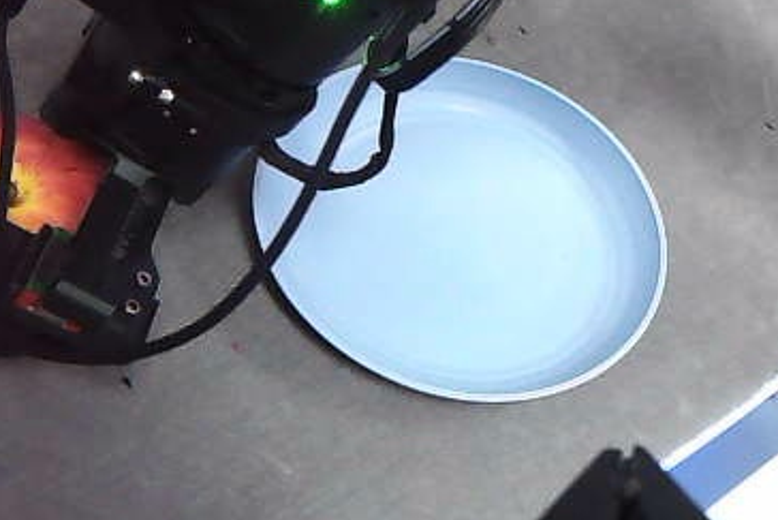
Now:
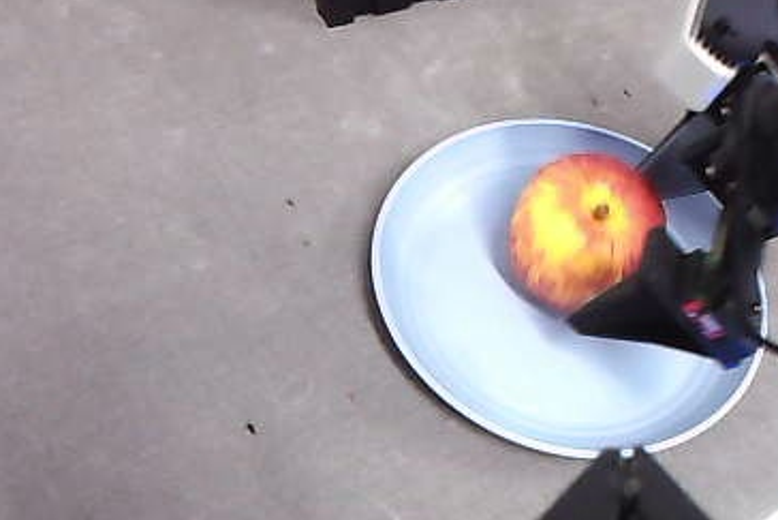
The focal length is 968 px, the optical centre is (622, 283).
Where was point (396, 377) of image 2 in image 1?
[285, 326]
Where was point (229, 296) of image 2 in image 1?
hidden
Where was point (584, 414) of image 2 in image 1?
[484, 357]
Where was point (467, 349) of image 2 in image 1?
[358, 295]
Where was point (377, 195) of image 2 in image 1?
hidden
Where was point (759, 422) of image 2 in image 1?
[659, 363]
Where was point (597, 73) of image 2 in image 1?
hidden
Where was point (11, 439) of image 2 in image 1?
out of view
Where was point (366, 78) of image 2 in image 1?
hidden
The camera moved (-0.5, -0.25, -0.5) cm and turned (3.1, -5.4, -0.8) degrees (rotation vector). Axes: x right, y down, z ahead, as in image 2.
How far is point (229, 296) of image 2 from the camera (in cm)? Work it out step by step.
Match in image 1: hidden, so can't triangulate
Estimated depth ≈ 44.0 cm
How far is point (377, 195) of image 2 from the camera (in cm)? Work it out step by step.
Match in image 1: hidden, so can't triangulate
Estimated depth ≈ 49.5 cm
